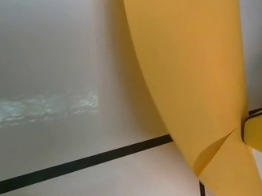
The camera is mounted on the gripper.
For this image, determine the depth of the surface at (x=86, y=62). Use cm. roughly 12.4 centimetres
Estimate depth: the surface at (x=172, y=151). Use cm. roughly 14.9 centimetres
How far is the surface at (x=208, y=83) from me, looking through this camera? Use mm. roughly 162 millimetres
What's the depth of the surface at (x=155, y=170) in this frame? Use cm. roughly 14.3 centimetres
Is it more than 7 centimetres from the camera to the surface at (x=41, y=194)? yes
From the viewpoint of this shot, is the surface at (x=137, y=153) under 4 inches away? no
